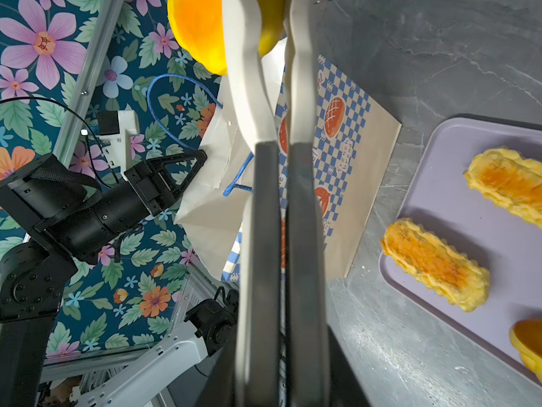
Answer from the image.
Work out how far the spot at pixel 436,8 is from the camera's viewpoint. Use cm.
about 46.8 cm

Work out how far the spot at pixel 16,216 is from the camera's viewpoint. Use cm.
about 31.5 cm

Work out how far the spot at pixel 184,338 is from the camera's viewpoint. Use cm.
about 51.3 cm

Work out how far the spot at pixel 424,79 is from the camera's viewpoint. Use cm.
about 46.5 cm

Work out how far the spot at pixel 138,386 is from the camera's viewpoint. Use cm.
about 46.1 cm

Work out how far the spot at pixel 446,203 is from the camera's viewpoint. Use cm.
about 41.5 cm

